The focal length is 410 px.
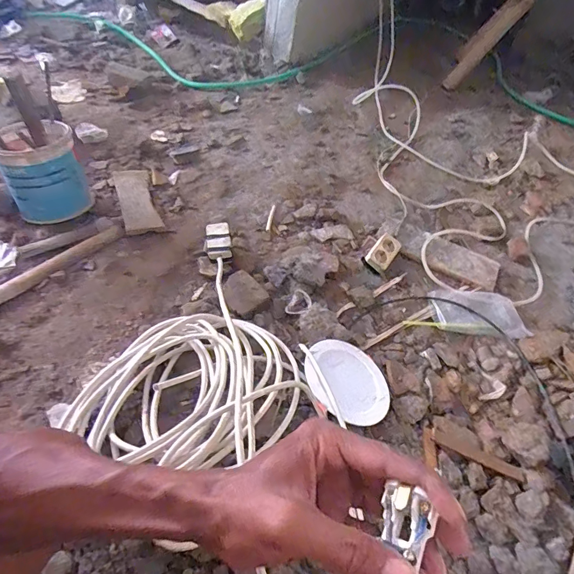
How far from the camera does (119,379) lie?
71.3 cm

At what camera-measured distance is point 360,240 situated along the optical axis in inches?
43.16

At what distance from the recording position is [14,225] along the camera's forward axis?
0.970 metres

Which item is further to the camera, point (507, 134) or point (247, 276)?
point (507, 134)

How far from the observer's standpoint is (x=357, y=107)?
1.553 meters

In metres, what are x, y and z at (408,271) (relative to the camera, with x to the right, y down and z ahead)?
(0.307, -0.039, 1.028)

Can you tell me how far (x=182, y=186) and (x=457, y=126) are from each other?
104.7cm

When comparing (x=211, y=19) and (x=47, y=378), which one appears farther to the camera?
(x=211, y=19)

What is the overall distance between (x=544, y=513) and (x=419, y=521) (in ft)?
2.078

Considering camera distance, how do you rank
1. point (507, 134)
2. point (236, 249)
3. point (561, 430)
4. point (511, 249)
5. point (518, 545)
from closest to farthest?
point (518, 545), point (561, 430), point (236, 249), point (511, 249), point (507, 134)

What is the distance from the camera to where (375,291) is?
3.260ft

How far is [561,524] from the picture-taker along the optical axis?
0.683m

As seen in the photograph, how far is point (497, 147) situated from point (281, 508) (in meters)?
1.590

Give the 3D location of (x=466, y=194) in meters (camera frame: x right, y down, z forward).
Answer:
(0.579, -0.299, 1.310)

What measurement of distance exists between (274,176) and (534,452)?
93.7cm

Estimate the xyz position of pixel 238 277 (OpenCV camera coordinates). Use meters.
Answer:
(-0.111, -0.022, 0.931)

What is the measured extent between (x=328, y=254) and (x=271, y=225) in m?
0.191

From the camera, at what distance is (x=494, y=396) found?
2.788 ft

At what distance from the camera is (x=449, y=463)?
0.744 meters

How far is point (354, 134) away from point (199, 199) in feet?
2.103

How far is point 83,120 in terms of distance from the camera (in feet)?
4.332

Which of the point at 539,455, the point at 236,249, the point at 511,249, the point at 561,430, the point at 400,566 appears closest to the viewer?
the point at 400,566

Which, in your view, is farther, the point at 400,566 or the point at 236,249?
the point at 236,249
